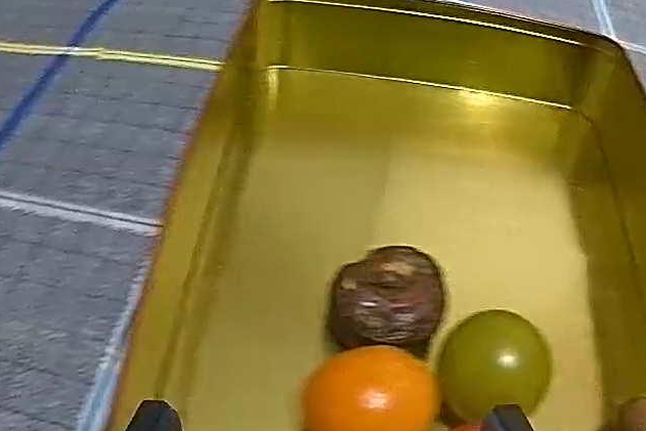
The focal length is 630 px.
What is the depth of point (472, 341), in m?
0.18
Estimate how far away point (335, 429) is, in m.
0.17
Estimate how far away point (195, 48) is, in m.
0.32
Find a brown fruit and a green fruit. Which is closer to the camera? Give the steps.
Brown fruit: pixel (389, 293), depth ≈ 19.9 cm
Green fruit: pixel (491, 362), depth ≈ 17.7 cm
Compare the depths: 17.7 < 19.9
Closer: green fruit
